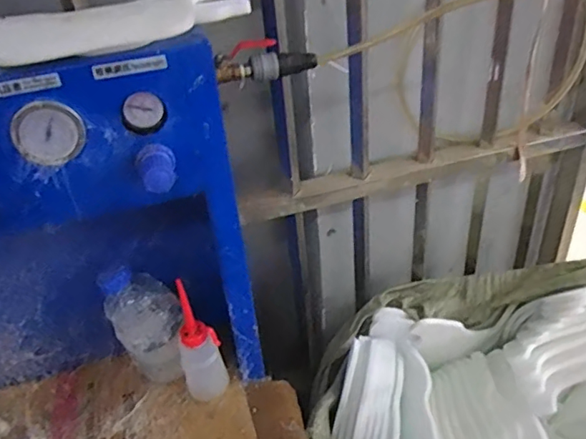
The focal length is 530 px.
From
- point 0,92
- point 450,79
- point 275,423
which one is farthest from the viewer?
point 450,79

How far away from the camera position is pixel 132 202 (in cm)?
51.0

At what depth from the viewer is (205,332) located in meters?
0.62

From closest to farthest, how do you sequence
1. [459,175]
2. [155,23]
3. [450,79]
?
[155,23] < [450,79] < [459,175]

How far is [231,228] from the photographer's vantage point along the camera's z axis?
55.9 cm

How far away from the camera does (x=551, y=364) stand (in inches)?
26.30

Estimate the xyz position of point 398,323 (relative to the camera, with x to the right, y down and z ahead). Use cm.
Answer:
(15.3, 15.0, 77.9)

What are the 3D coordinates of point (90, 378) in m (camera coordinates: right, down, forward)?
(-0.269, 0.211, 0.712)

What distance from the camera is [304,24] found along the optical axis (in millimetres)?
623

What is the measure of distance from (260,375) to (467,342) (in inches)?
11.78

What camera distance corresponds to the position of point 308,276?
2.673 ft

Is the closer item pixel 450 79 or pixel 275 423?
pixel 275 423

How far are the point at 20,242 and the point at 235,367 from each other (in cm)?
30.5

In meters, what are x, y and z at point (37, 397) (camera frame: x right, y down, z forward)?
(-0.331, 0.231, 0.696)

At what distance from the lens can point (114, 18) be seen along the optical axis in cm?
48.7

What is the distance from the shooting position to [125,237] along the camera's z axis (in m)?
0.65

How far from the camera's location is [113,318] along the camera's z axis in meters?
0.63

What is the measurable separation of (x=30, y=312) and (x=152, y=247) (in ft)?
0.56

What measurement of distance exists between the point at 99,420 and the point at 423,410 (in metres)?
0.41

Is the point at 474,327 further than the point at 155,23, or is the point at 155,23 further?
the point at 474,327

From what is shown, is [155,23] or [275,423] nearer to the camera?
[155,23]

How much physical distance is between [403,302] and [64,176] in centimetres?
55.5

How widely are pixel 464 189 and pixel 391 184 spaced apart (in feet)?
0.57
